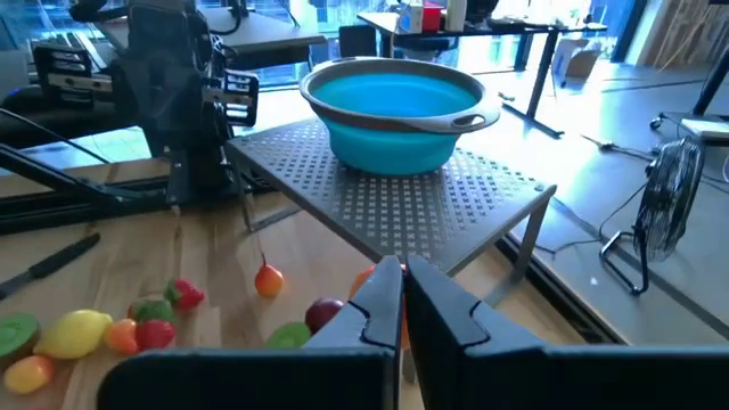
Query: Depth to the perforated metal stand near (398,195), please. Give it in mm. Leave out the unit.
Result: 358
Query: Using depth, how far is the point at (624,243) from the perforated metal stand near (398,195) in mm? Leave out the unit.
Result: 1910
Query: From this vantage point, how far off is the point at (665,335) in mm? Leave out the unit.
Result: 1372
Query: camera to the point at (624,243) distance pls
Give it in mm. Leave out the unit.
Result: 1811
Query: At what distance from the camera does the point at (155,181) appear in mm? Leave out the unit.
Result: 580
Query: which is deeper the point at (280,78) or the point at (101,276)
Result: point at (280,78)
Query: At what distance from the camera does the point at (194,167) appear in mm? Leave out the unit.
Result: 546
Query: How far do you reckon the point at (101,276) is from the point at (155,181) in mm? Leave out the unit.
Result: 187
